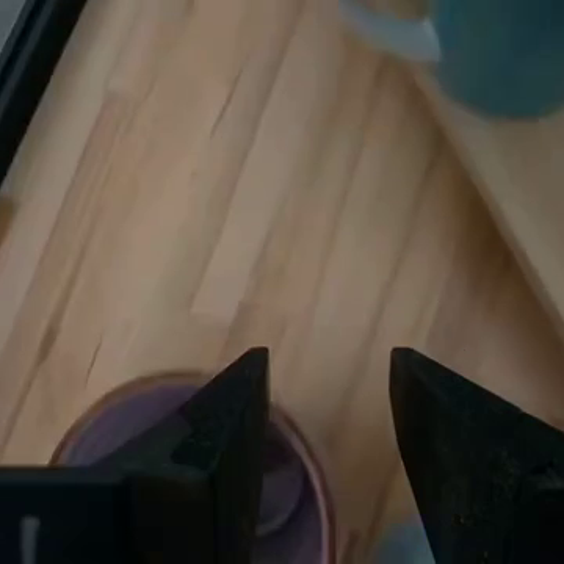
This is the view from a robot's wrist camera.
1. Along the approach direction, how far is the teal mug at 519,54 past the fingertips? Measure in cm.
About 8.6cm.
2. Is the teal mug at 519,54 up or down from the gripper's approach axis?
Up.
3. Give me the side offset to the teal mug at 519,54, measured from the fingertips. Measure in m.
0.064m to the right.
